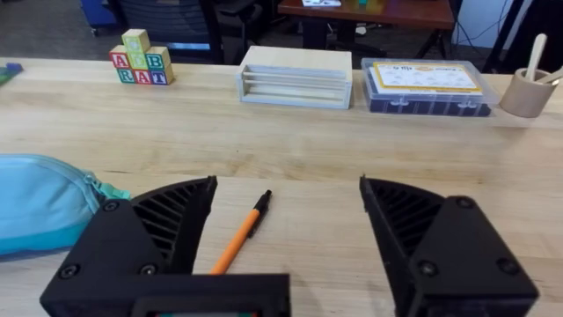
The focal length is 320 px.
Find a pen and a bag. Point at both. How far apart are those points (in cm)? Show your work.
Pen: at (239, 233), depth ~ 33.1 cm
Bag: at (44, 202), depth ~ 30.3 cm
Difference across the image ~ 18.4 cm
Depth difference = 33.1 - 30.3 = 2.8 cm
Straight-line distance = sqrt(difference across the image**2 + depth difference**2) = sqrt(18.4**2 + 2.8**2) = 18.6 cm
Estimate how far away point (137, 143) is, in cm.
45.5
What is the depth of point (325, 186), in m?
0.395
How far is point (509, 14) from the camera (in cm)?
212.6
